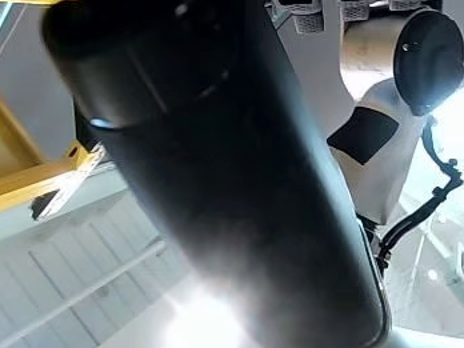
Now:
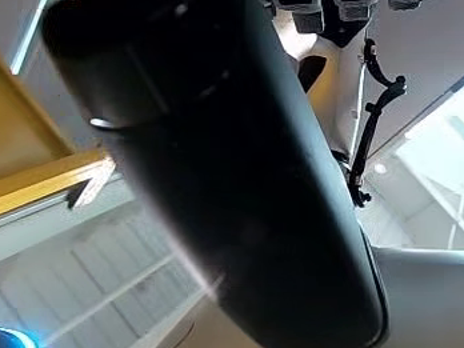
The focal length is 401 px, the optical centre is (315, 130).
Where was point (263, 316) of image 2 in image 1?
on the gripper
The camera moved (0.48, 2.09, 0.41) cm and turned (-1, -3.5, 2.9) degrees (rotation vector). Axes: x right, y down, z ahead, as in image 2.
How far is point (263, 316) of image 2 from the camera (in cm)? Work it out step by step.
Same point in image 1: it moves with the camera, so can't triangulate
Depth by eye ≈ 6.4 cm
